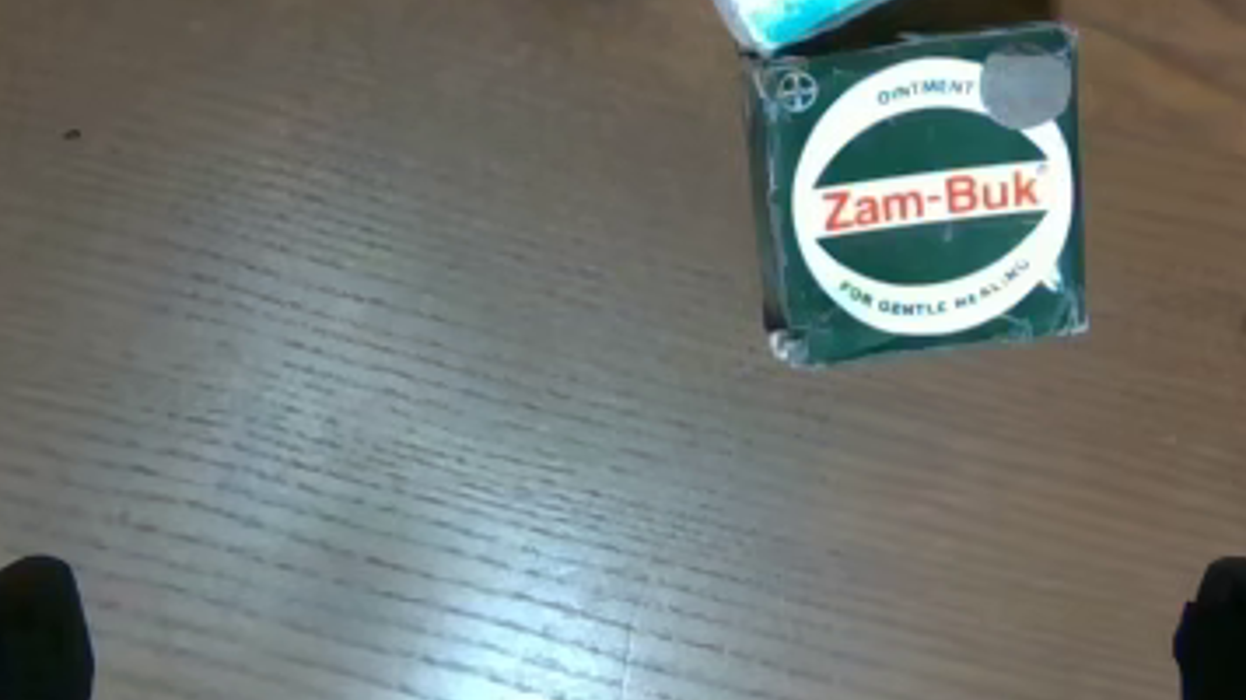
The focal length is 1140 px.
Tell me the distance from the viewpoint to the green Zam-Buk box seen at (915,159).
Maybe 22.3 cm.
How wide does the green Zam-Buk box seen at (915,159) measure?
Something like 6.4 cm.
